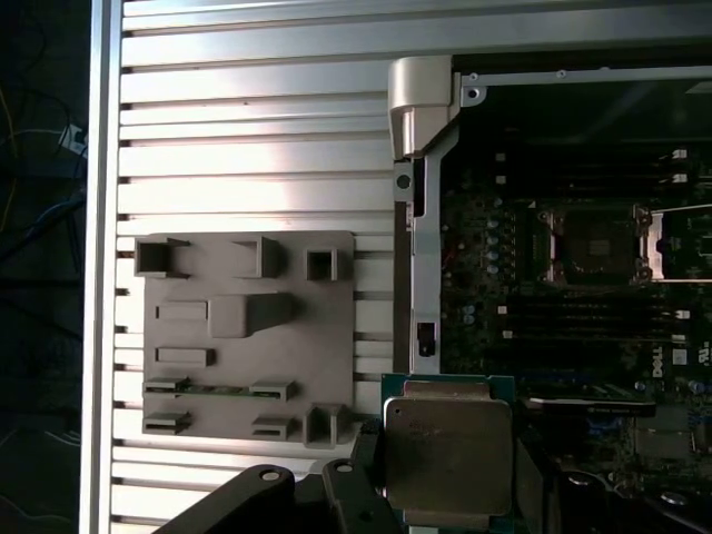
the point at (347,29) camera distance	43.8 centimeters
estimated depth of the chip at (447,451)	14.8 centimeters
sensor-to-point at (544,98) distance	28.1 centimeters
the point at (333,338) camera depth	43.0 centimeters
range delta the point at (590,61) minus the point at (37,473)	-112.1 centimeters
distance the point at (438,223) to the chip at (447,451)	15.5 centimeters
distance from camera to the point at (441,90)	25.8 centimeters
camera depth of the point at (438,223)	27.2 centimeters
